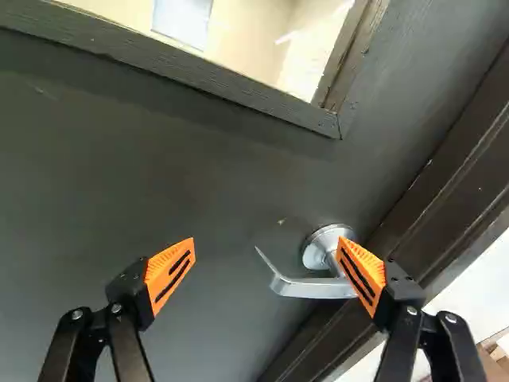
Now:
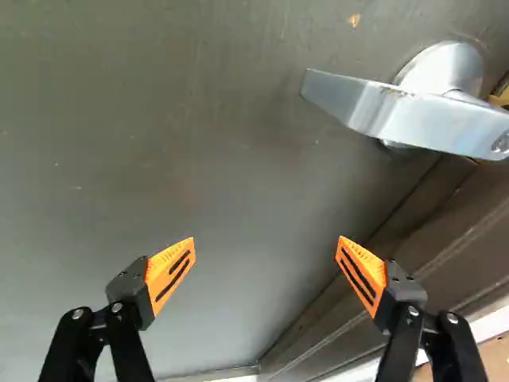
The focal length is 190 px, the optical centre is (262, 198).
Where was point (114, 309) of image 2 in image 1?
on the gripper
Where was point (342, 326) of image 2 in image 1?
[288, 367]
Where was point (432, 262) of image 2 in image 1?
[333, 319]
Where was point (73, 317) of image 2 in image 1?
on the gripper
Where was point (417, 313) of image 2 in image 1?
on the gripper
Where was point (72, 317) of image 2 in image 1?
on the gripper
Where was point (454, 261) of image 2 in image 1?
[342, 319]
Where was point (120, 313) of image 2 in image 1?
on the gripper
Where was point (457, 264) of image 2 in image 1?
[344, 321]
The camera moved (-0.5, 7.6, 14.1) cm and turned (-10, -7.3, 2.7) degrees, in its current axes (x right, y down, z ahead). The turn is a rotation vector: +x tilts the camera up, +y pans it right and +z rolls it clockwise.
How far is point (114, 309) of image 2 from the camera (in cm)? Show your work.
Same point in image 1: it moves with the camera, so can't triangulate
Depth ≈ 9.9 cm
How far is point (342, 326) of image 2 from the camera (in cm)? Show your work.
Same point in image 1: (288, 367)
Lens distortion: small
Without the rotation = (288, 367) rotated by (10, 7.3, -2.7) degrees = (315, 317)
Parallax in x = 315 - 342 = -27 px
Pixels from centre = 315 - 262 = 53 px
Depth = (focal length × move right - pixels from centre × move ahead) / parallax = (190 × (-0.5) - 53 × 14.1) / (-27) = (-95 - 747.3) / (-27) = -842.3 / (-27) = 31.2 cm
